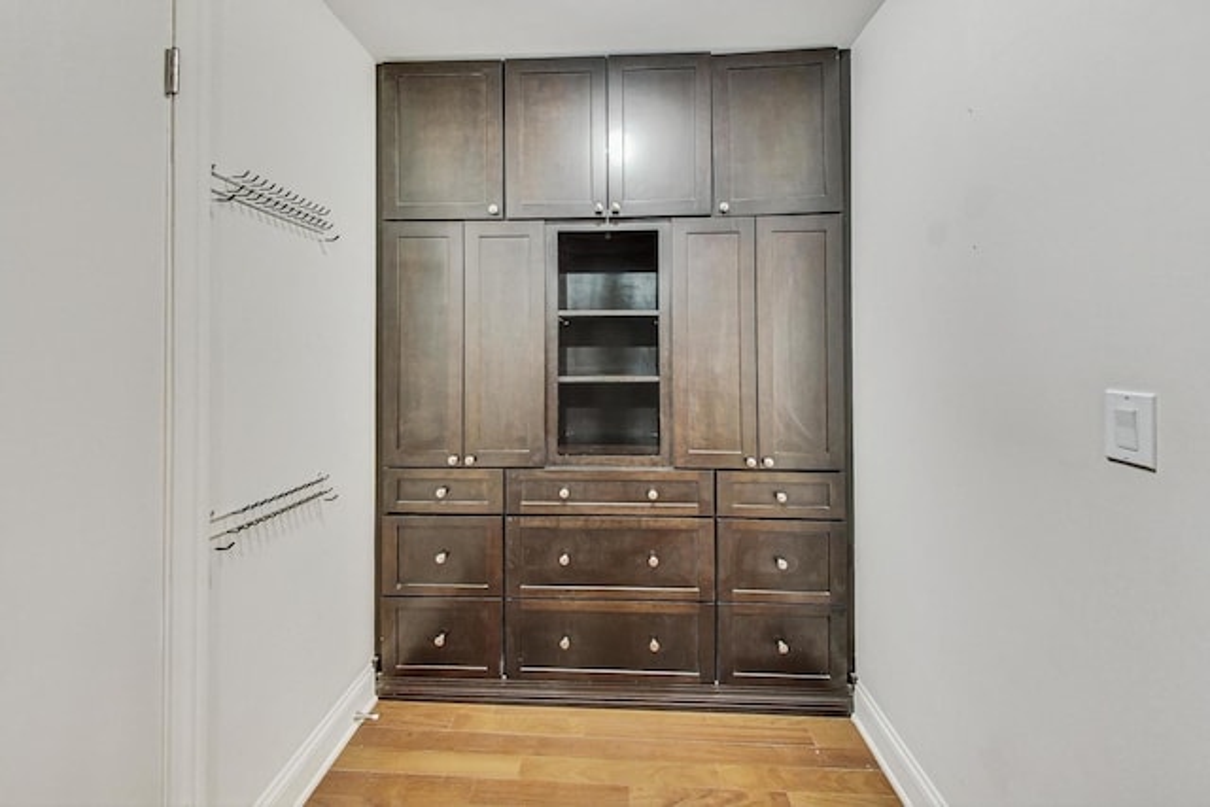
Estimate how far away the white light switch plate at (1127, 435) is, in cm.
96.2
